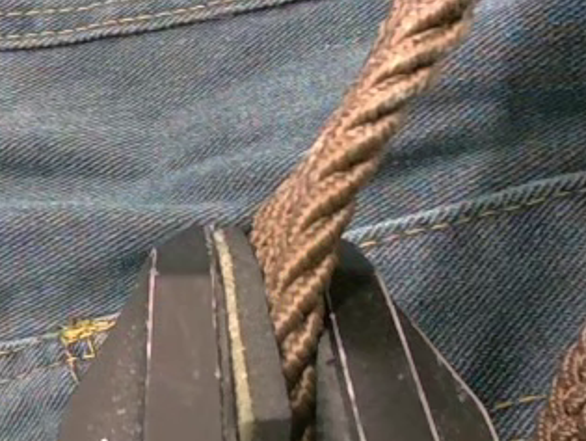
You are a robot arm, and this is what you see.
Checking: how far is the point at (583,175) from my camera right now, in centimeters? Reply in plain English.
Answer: Maybe 13.0 cm.
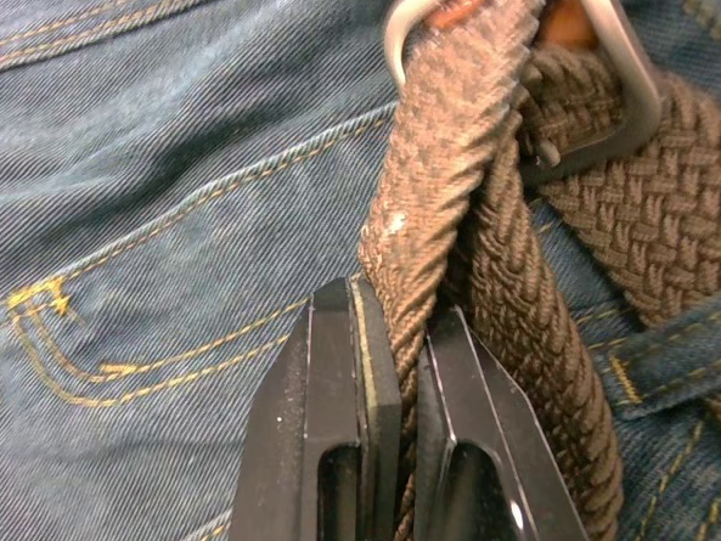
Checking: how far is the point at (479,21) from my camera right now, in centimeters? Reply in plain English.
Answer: Maybe 7.5 cm.
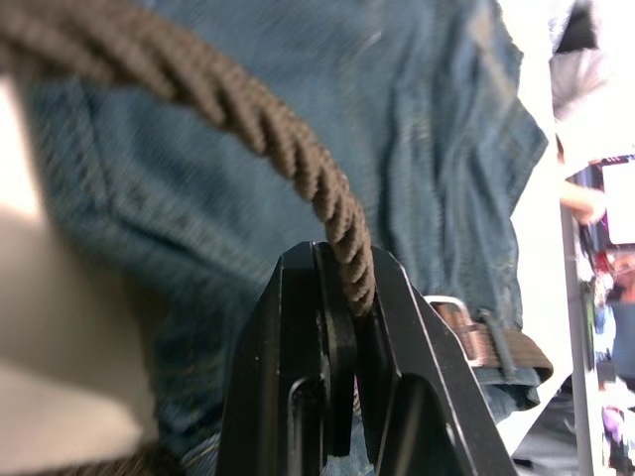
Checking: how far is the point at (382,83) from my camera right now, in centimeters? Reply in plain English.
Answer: Maybe 23.3 cm.
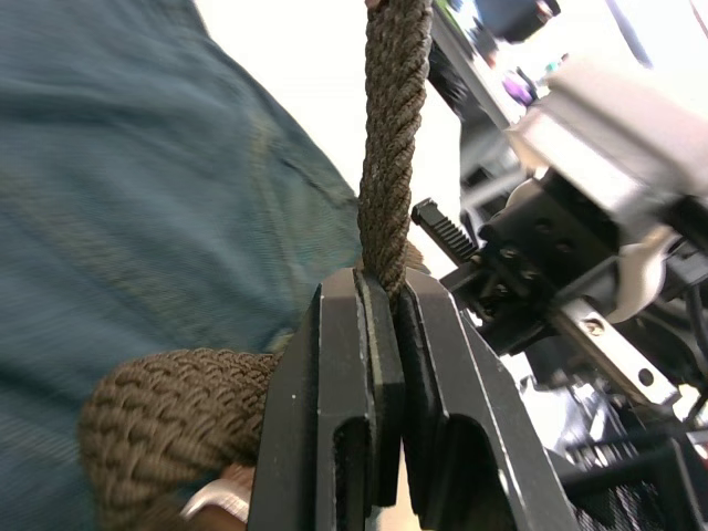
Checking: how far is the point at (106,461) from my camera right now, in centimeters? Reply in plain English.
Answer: Maybe 8.0 cm.
